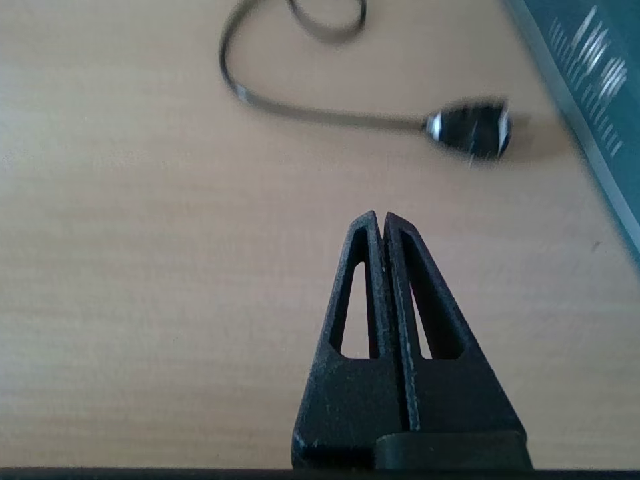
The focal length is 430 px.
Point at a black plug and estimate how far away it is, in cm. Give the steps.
Location: (469, 127)
Edges: (427, 133), (511, 128)
Size in the image = √((511 - 427)² + (133 - 128)²) = 84 px
Actual size ≈ 4.4 cm
Distance = focal length × actual size / size in the image = 430 × 4.4 / 84 = 22.5 cm
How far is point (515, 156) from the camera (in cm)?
24.5
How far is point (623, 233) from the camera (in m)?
0.222
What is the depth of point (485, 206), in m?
0.231
